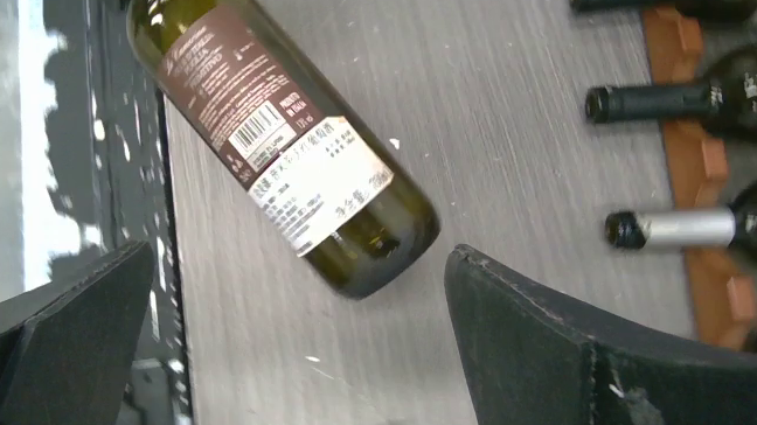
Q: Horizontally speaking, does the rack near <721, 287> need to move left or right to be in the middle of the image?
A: Left.
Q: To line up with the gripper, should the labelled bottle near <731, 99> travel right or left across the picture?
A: Left.
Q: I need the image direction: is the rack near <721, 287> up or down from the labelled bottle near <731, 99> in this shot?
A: Down.
